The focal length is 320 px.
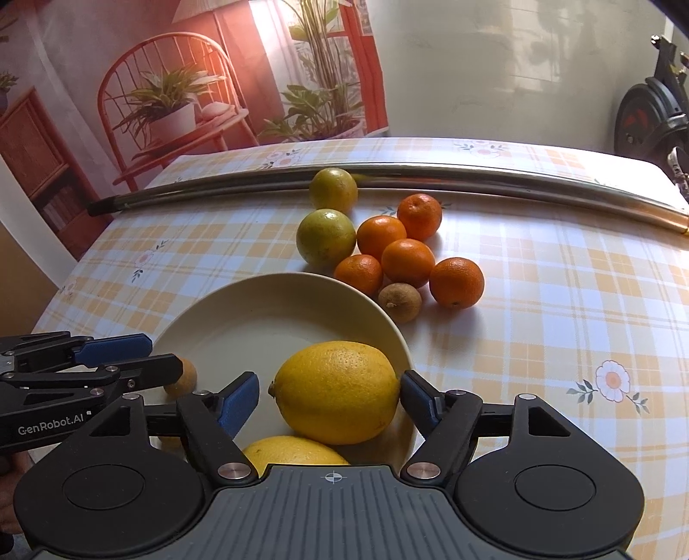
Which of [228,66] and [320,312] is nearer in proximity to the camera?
[320,312]

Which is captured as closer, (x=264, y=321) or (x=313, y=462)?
(x=313, y=462)

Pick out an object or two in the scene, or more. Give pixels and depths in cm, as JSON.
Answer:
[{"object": "checked tablecloth", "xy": [559, 302], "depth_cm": 19.6}, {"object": "large yellow lemon", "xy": [336, 392], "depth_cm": 12.4}, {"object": "long metal rod", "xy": [473, 179], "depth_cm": 27.5}, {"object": "cream plate", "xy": [275, 319], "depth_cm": 23.9}]

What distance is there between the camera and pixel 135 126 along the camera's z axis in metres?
0.699

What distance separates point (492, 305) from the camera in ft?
0.695

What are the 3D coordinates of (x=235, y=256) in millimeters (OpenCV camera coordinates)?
(-96, -45, 310)

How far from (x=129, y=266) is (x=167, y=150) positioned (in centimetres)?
64.8

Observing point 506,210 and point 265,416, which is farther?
point 506,210

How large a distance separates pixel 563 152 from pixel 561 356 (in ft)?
1.071

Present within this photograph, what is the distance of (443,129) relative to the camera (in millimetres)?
1206

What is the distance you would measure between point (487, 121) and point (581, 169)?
3.509 feet

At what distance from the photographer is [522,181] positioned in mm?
254

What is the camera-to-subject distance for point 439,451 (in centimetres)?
6.5

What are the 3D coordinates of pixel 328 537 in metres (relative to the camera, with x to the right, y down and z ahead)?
(0.000, 0.038, 0.041)

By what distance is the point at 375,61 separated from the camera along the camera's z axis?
880 millimetres

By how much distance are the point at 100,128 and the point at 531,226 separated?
1.027 meters

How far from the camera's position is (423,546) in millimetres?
38

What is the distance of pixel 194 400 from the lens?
0.088 metres
